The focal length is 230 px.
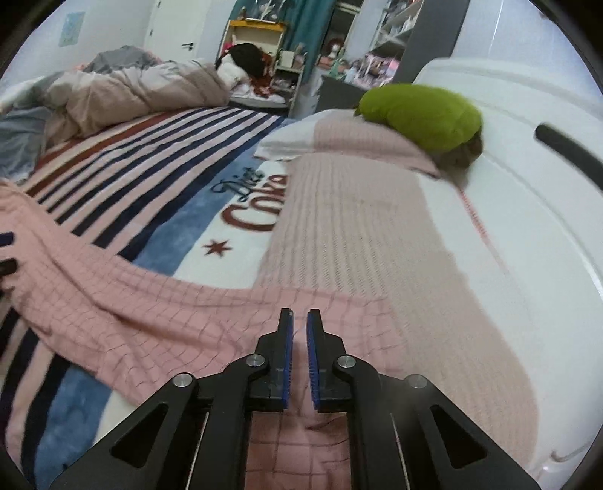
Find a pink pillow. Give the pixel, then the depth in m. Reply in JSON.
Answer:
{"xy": [367, 138], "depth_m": 0.478}

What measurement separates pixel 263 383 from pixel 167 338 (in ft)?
0.484

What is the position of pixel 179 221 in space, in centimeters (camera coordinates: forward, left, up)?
(32.6, 18.1, 5.5)

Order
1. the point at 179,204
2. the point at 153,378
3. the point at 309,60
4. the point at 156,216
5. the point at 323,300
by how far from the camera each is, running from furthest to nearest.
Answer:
the point at 309,60 → the point at 179,204 → the point at 156,216 → the point at 323,300 → the point at 153,378

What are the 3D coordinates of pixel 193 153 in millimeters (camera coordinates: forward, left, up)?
(504, 259, 260)

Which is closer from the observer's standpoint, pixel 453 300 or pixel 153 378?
pixel 153 378

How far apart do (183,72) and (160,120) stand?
0.247 metres

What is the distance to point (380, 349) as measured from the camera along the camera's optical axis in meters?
0.155

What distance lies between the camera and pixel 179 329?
174 millimetres

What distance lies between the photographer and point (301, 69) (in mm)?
1856

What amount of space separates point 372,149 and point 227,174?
1.080ft

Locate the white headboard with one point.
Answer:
(520, 196)

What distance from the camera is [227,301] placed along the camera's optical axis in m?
0.220

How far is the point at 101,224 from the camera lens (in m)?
0.274

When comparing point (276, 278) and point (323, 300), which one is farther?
point (276, 278)

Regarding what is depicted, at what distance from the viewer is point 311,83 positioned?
2084 millimetres

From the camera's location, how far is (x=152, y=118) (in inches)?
25.61

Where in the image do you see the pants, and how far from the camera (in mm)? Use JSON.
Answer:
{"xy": [158, 313], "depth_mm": 187}

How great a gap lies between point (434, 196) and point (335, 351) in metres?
0.432

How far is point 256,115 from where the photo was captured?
0.909m

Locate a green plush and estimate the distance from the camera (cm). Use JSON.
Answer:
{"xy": [422, 117], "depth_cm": 40.1}
